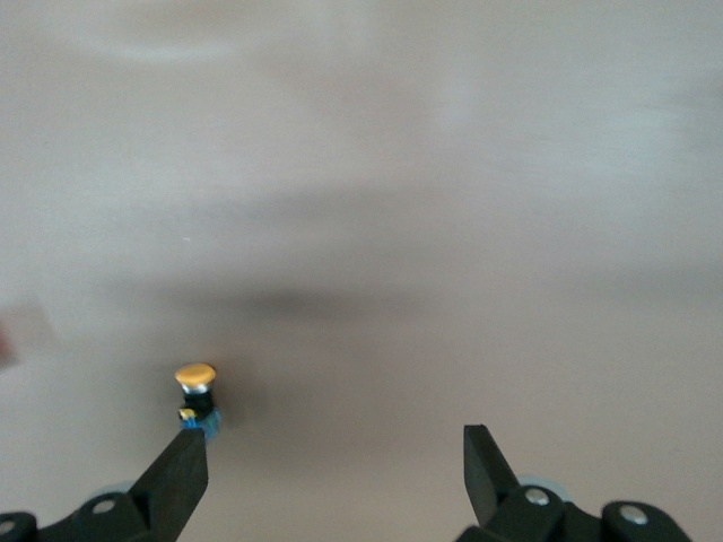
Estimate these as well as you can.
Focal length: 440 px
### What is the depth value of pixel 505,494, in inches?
approximately 4.4 inches

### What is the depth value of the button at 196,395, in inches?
approximately 18.7 inches

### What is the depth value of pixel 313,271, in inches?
approximately 17.8 inches

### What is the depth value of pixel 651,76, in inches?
approximately 14.0 inches

